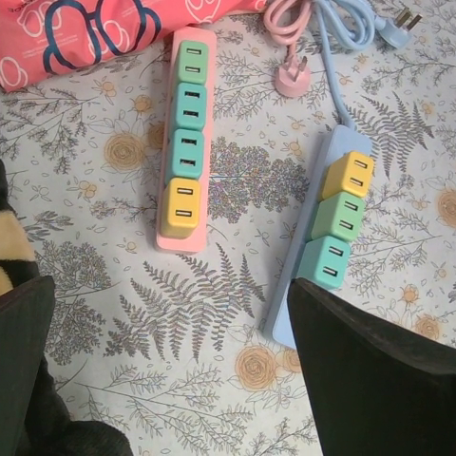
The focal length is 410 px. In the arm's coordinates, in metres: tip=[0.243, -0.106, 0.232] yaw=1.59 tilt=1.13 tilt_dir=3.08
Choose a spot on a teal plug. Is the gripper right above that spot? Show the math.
Teal plug: at (325, 256)
Where the gripper would land: (132, 315)
Offset right in the picture: about 0.150 m
Offset up in the picture: about 0.044 m
Picture right, in the arm's axes = (cos(yaw), sin(yaw)) = (cos(1.59), sin(1.59)) = (-0.019, 1.000)
Picture up, in the arm's axes = (-sin(yaw), cos(yaw)) = (-1.000, -0.019)
Move = offset right * picture right + offset up * picture up = 0.150 * (-0.019, 1.000) + 0.044 * (-1.000, -0.019) = (-0.047, 0.149) m
New position = tip + move = (0.243, -0.106) + (-0.047, 0.149) = (0.196, 0.043) m
Length of the move = sqrt((-0.047)^2 + 0.149^2) = 0.156 m
Lined up (within 0.02 m)? 0.156 >= 0.02, so no
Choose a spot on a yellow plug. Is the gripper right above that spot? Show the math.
Yellow plug: at (182, 190)
Where the gripper would land: (132, 315)
Offset right in the picture: about 0.033 m
Offset up in the picture: about 0.092 m
Picture right, in the arm's axes = (cos(yaw), sin(yaw)) = (cos(1.59), sin(1.59)) = (-0.019, 1.000)
Picture up, in the arm's axes = (-sin(yaw), cos(yaw)) = (-1.000, -0.019)
Move = offset right * picture right + offset up * picture up = 0.033 * (-0.019, 1.000) + 0.092 * (-1.000, -0.019) = (-0.093, 0.031) m
New position = tip + move = (0.243, -0.106) + (-0.093, 0.031) = (0.150, -0.075) m
Length of the move = sqrt((-0.093)^2 + 0.031^2) = 0.098 m
Lined up (within 0.02 m)? 0.098 >= 0.02, so no
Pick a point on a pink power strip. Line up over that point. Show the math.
Pink power strip: at (194, 244)
Where the gripper would land: (132, 315)
Offset right in the picture: about 0.051 m
Offset up in the picture: about 0.060 m
Picture right, in the arm's axes = (cos(yaw), sin(yaw)) = (cos(1.59), sin(1.59)) = (-0.019, 1.000)
Picture up, in the arm's axes = (-sin(yaw), cos(yaw)) = (-1.000, -0.019)
Move = offset right * picture right + offset up * picture up = 0.051 * (-0.019, 1.000) + 0.060 * (-1.000, -0.019) = (-0.061, 0.050) m
New position = tip + move = (0.243, -0.106) + (-0.061, 0.050) = (0.182, -0.056) m
Length of the move = sqrt((-0.061)^2 + 0.050^2) = 0.079 m
Lined up already (within 0.02 m)? 0.079 >= 0.02, so no
